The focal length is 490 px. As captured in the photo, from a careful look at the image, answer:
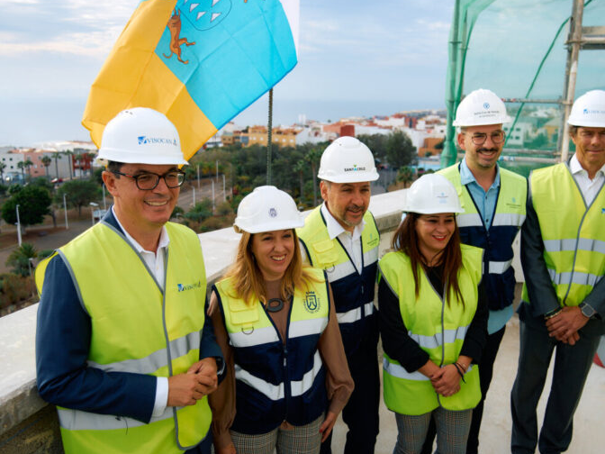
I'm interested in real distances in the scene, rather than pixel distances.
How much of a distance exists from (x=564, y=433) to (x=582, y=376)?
1.32ft

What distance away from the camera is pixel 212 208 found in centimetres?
5067

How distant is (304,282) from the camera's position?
2.09 meters

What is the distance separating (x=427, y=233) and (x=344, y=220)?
415 mm

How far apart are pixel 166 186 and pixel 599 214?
94.7 inches

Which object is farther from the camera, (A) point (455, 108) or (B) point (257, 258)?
(A) point (455, 108)

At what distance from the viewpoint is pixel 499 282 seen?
108 inches

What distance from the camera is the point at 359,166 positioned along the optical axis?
235 centimetres

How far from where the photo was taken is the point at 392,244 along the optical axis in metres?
2.53

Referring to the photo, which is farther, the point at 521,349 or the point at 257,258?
the point at 521,349

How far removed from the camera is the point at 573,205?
2731mm

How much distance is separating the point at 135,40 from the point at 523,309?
2713 millimetres

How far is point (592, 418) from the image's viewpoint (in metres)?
3.55

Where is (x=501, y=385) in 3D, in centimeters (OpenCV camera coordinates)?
(170, 136, 403)

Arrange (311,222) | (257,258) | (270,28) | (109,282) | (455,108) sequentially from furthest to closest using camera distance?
1. (455,108)
2. (270,28)
3. (311,222)
4. (257,258)
5. (109,282)

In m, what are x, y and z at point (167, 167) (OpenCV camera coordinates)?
(-0.46, -0.20, 1.72)

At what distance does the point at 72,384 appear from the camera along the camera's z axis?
151 centimetres

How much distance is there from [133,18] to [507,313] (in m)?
2.66

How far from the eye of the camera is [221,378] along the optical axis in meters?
1.94

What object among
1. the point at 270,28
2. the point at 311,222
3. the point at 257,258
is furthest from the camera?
the point at 270,28

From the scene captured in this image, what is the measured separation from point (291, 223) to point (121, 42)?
4.57 ft

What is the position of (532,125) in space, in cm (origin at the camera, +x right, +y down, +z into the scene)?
(270, -119, 551)

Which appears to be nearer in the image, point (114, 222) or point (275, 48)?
point (114, 222)
